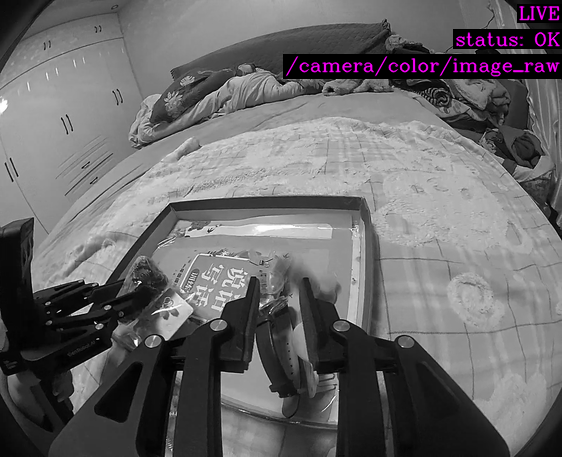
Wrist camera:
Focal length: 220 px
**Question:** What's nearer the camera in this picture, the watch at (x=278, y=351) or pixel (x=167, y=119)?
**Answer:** The watch at (x=278, y=351).

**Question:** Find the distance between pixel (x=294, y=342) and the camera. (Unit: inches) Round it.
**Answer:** Approx. 5 inches.

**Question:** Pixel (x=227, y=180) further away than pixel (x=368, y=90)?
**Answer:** No.

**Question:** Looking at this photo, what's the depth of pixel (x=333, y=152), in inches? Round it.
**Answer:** Approx. 17 inches.

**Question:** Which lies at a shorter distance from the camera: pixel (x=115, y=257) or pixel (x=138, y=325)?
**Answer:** Pixel (x=138, y=325).

